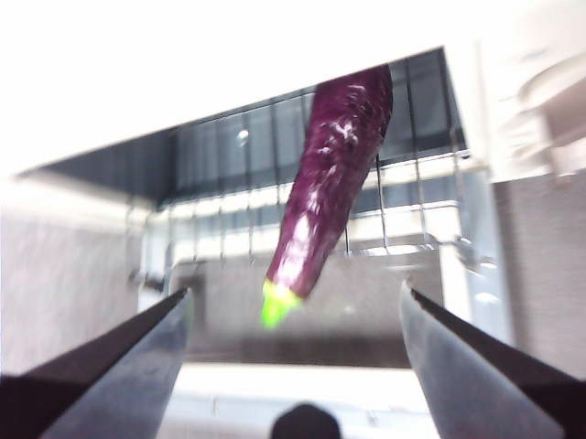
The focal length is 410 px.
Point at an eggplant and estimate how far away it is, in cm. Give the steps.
Location: (327, 187)
Endpoints: (292, 187), (353, 203)
Size in pixels = √((353 - 292)² + (203 - 187)²) = 63 px
Real size ≈ 3.6 cm
Distance from the camera = focal length × real size / size in pixels = 410 × 3.6 / 63 = 23.4 cm
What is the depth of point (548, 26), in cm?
11.4
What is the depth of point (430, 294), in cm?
29.8
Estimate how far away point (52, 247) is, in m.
0.485
